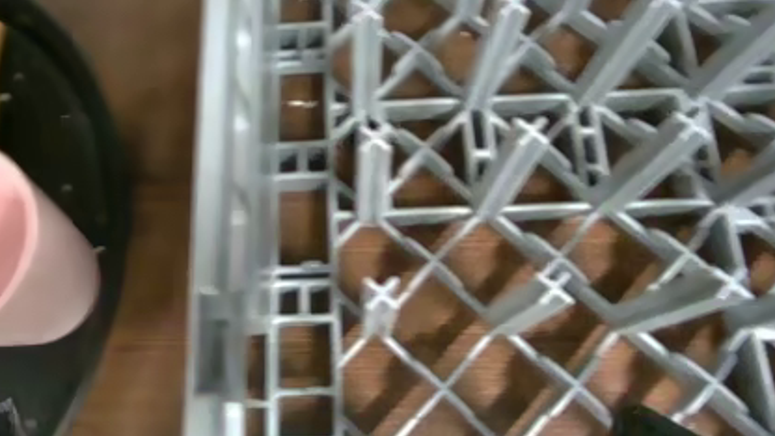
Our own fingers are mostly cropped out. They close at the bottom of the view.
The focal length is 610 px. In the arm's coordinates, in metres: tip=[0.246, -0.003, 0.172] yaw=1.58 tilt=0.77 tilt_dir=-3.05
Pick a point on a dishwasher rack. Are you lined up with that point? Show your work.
Dishwasher rack: pixel (636, 94)
Going straight down, the gripper lands at: (336, 427)
Error right in the image ≈ 0.141 m
Error up in the image ≈ 0.148 m
Image right, in the arm's axes = (cos(yaw), sin(yaw)) = (cos(1.58), sin(1.58)) = (-0.009, 1.000)
Image up, in the arm's axes = (-sin(yaw), cos(yaw)) = (-1.000, -0.009)
Move = error right * image right + error up * image up = 0.141 * (-0.009, 1.000) + 0.148 * (-1.000, -0.009) = (-0.149, 0.140) m
Goal = tip + move = (0.246, -0.003) + (-0.149, 0.140) = (0.097, 0.137) m
Length of the move = sqrt((-0.149)^2 + 0.140^2) = 0.204 m
Lined up (within 0.02 m)? 0.204 >= 0.02, so no
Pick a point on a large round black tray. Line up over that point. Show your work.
Large round black tray: pixel (56, 136)
Going straight down, the gripper lands at: (336, 427)
Error right in the image ≈ -0.146 m
Error up in the image ≈ 0.142 m
Image right, in the arm's axes = (cos(yaw), sin(yaw)) = (cos(1.58), sin(1.58)) = (-0.009, 1.000)
Image up, in the arm's axes = (-sin(yaw), cos(yaw)) = (-1.000, -0.009)
Move = error right * image right + error up * image up = -0.146 * (-0.009, 1.000) + 0.142 * (-1.000, -0.009) = (-0.141, -0.147) m
Goal = tip + move = (0.246, -0.003) + (-0.141, -0.147) = (0.105, -0.150) m
Length of the move = sqrt((-0.141)^2 + (-0.147)^2) = 0.204 m
Lined up before the move (within 0.02 m)? 0.204 >= 0.02, so no
